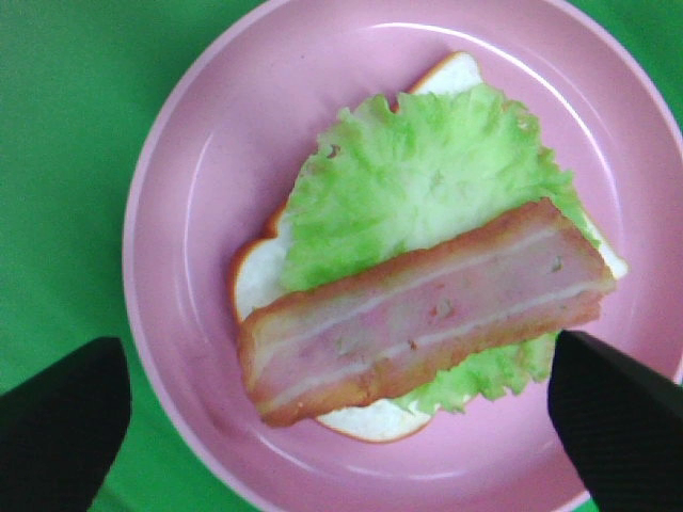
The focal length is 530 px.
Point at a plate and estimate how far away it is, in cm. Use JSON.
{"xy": [231, 139], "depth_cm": 19.7}
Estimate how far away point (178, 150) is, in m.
0.182
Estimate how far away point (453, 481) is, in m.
0.207
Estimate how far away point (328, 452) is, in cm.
20.4
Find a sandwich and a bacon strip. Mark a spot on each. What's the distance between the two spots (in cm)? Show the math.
Sandwich: at (423, 264), depth ~ 18.8 cm
Bacon strip: at (356, 340), depth ~ 18.4 cm
Difference in the image plane ~ 3.6 cm
Depth difference = 18.8 - 18.4 = 0.4 cm
Distance = sqrt(difference in the image plane**2 + depth difference**2) = sqrt(3.6**2 + 0.4**2) = 3.6 cm
